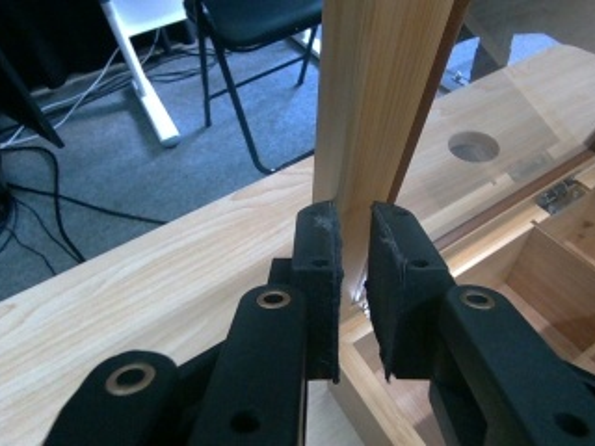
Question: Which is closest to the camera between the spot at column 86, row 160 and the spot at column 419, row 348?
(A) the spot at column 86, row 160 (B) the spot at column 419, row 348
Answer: B

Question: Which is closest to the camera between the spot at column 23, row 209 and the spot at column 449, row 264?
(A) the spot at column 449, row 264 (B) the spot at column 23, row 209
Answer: A

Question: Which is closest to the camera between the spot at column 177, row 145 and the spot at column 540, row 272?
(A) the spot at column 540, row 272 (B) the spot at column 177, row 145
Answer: A

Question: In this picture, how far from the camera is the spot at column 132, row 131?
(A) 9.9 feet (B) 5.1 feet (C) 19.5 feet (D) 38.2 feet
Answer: B

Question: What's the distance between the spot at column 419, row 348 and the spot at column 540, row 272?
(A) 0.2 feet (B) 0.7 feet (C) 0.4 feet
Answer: B

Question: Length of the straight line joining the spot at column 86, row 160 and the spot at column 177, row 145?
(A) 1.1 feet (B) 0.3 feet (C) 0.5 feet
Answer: A

